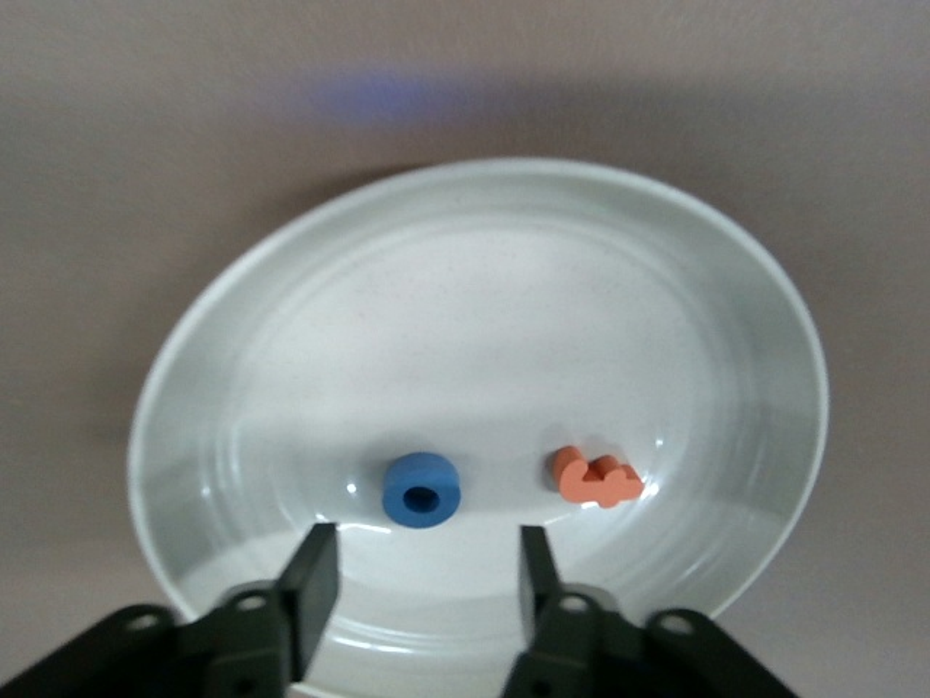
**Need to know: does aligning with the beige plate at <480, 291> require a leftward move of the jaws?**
no

